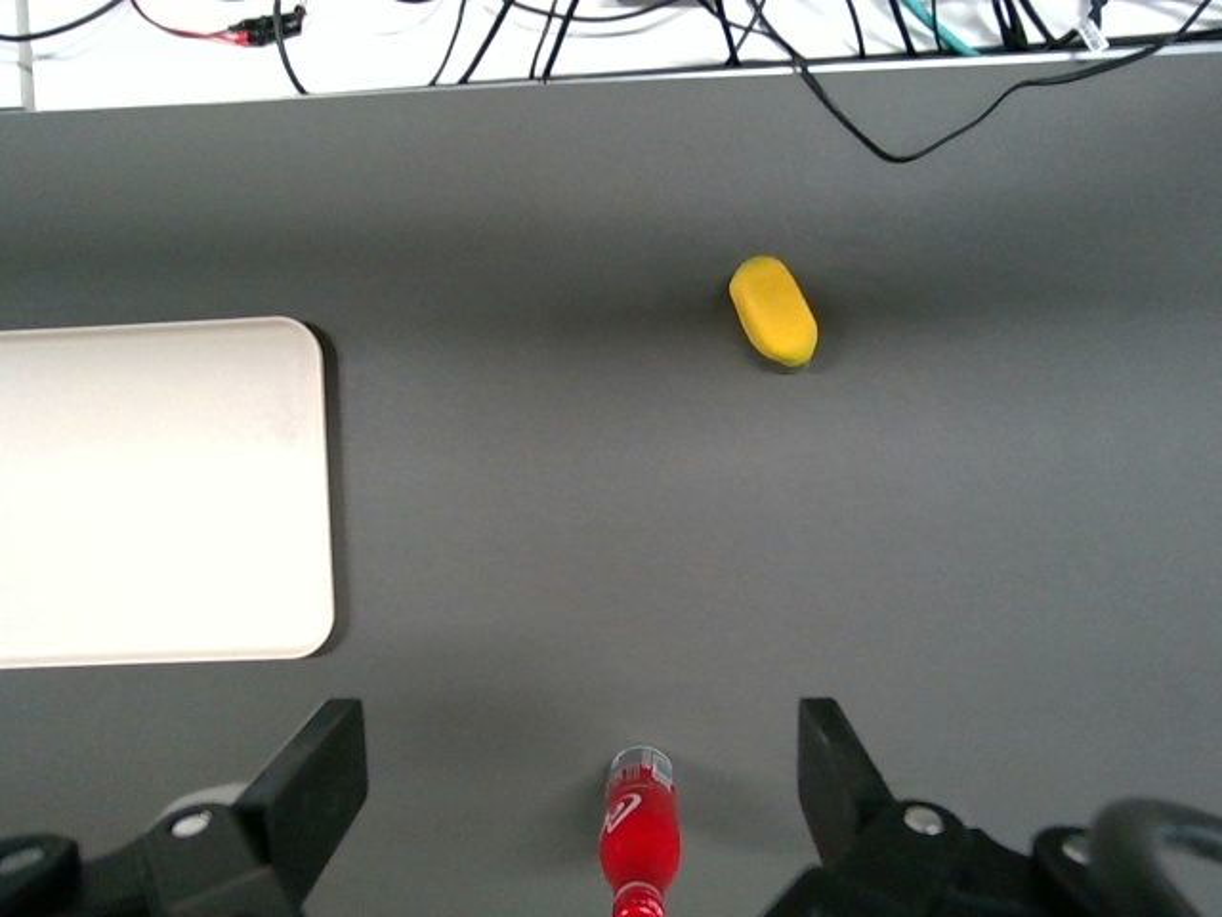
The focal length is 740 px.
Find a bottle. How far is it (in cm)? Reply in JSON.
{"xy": [638, 849], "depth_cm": 44.6}
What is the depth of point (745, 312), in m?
0.533
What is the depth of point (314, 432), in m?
0.579
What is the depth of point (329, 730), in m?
0.125
